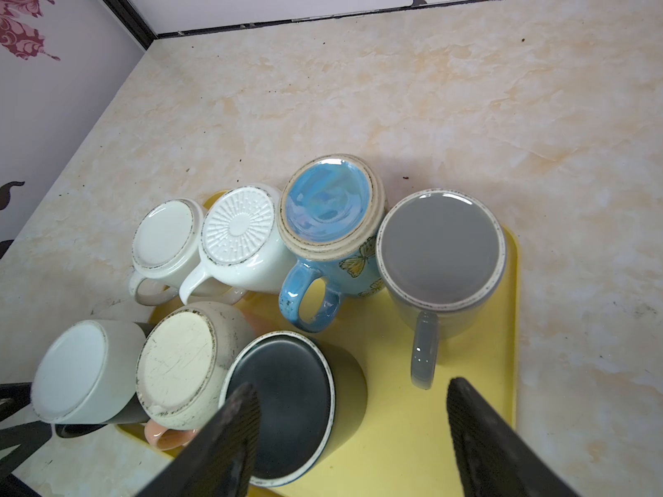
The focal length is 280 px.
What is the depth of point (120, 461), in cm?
28.2
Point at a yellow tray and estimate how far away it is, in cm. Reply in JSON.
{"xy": [420, 439], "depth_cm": 22.5}
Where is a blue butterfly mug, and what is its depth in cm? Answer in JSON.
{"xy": [331, 215], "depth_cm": 19.6}
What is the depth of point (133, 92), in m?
0.568
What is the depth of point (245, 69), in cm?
50.2
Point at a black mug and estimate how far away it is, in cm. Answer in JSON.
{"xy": [284, 400], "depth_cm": 17.6}
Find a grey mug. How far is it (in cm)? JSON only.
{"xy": [439, 245], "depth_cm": 16.9}
